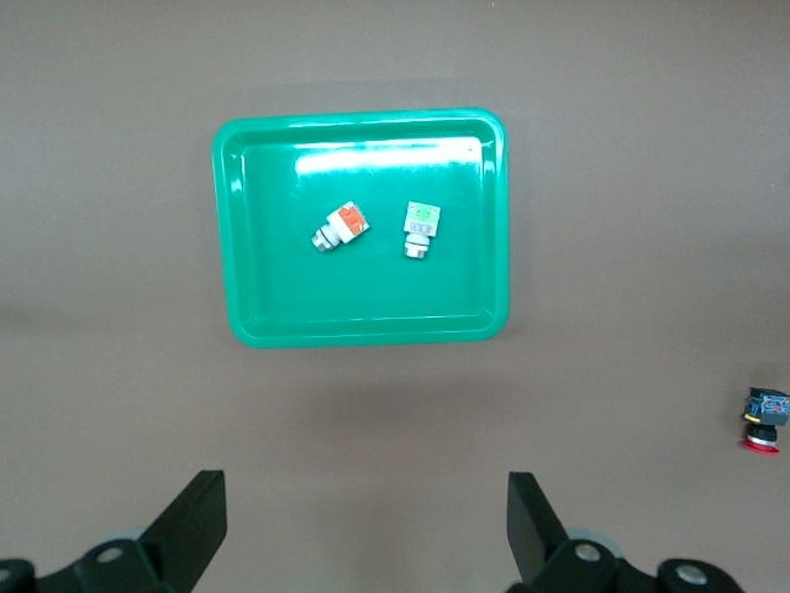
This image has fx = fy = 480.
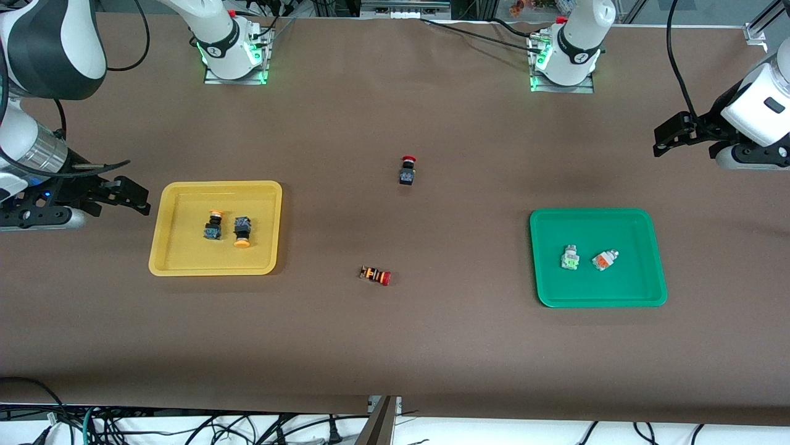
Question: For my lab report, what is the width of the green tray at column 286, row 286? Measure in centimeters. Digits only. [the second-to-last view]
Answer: 33.0

